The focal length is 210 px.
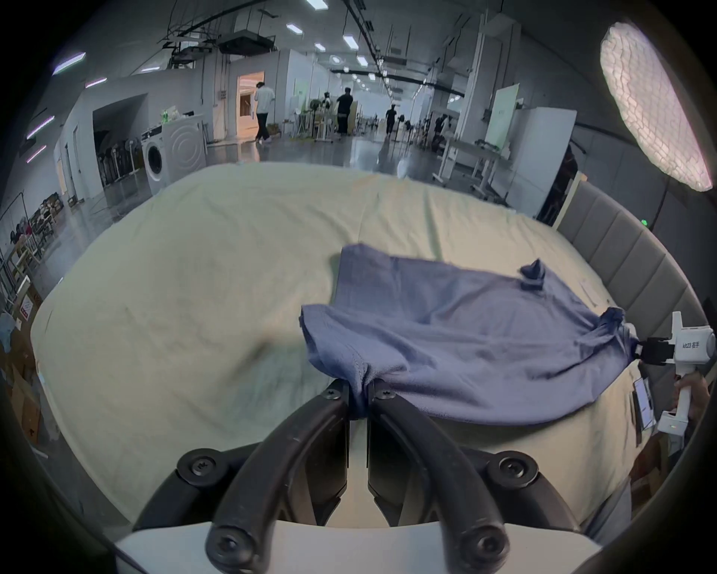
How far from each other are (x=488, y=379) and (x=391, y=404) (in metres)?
0.206

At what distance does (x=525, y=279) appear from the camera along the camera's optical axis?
1.333 ft

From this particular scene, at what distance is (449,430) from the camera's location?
0.601ft

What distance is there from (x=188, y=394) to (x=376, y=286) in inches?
11.43

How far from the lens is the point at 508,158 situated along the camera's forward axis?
8.493 ft

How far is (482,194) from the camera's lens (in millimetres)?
2842

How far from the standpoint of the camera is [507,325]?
29.6 cm

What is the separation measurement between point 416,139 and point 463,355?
7.362m

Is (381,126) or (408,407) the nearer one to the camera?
(408,407)

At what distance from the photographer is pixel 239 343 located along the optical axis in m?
0.224

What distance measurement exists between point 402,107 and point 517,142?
4.364 m

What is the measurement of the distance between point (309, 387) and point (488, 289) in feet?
1.132

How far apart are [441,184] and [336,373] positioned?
3229 millimetres

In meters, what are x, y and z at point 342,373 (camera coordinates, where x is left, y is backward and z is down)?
(0.009, -0.108, 0.046)

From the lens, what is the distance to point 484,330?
28.2 centimetres

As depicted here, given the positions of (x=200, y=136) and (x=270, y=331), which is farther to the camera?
(x=200, y=136)

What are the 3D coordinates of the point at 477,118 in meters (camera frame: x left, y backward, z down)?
(-2.961, -3.638, -4.227)

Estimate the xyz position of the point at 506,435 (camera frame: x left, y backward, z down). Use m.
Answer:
(-0.181, -0.177, 0.182)

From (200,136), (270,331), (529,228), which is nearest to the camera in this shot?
(270,331)

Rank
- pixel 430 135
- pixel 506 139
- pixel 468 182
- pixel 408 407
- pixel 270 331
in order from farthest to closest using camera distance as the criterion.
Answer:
pixel 430 135 > pixel 468 182 > pixel 506 139 > pixel 270 331 > pixel 408 407

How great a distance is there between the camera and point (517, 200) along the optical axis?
2460 millimetres

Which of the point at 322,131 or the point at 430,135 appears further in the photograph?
the point at 430,135

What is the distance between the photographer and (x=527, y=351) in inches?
9.83
